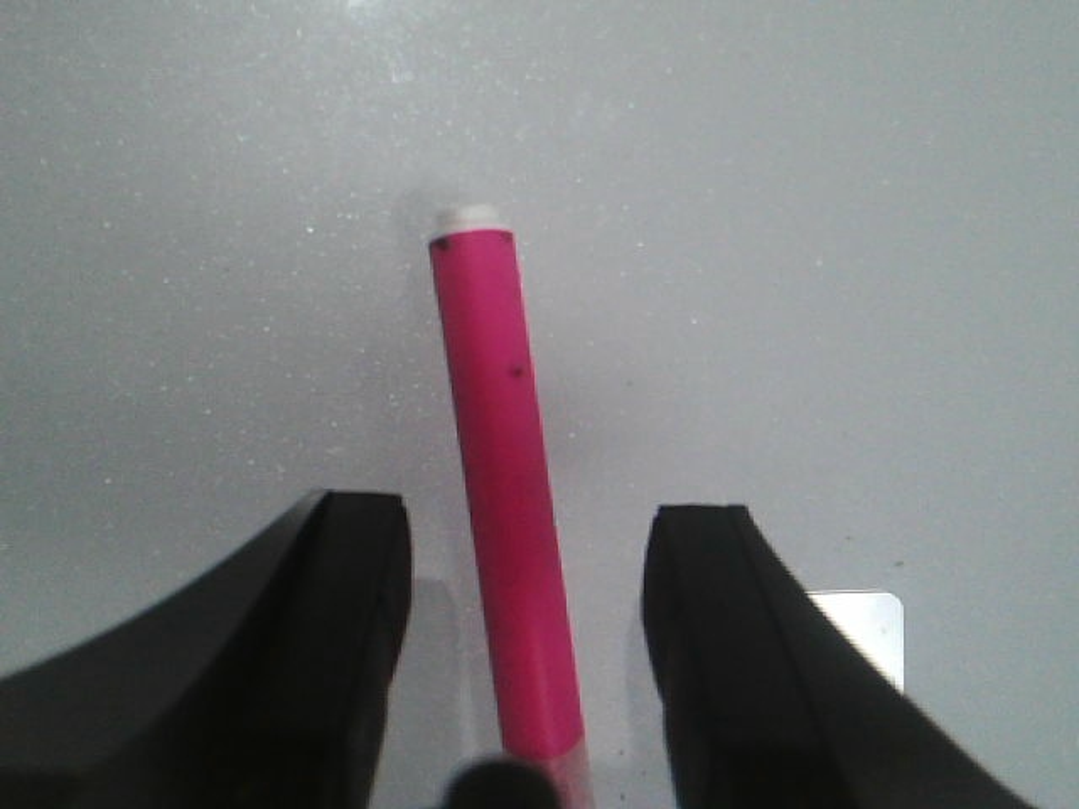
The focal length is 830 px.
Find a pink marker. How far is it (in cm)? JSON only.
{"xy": [474, 257], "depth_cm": 14.6}
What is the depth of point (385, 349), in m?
0.159
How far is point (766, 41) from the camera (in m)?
0.167
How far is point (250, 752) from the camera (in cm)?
7.1
